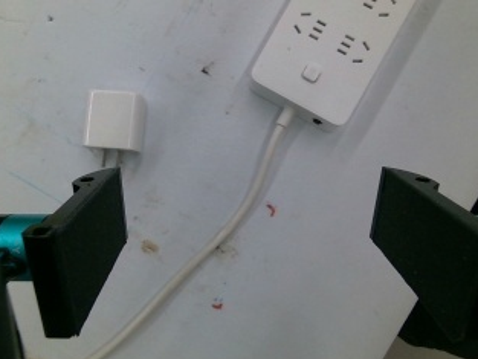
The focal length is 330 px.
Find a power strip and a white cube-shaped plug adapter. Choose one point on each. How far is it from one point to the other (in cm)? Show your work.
Power strip: pixel (333, 34), depth ~ 26.2 cm
White cube-shaped plug adapter: pixel (115, 126), depth ~ 27.8 cm
Gap across the image ~ 19.1 cm
Depth gap = 27.8 - 26.2 = 1.6 cm
Distance = sqrt(gap across the image**2 + depth gap**2) = sqrt(19.1**2 + 1.6**2) = 19.2 cm
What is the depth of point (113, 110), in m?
0.28
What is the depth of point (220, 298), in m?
0.29
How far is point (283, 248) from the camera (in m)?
0.29
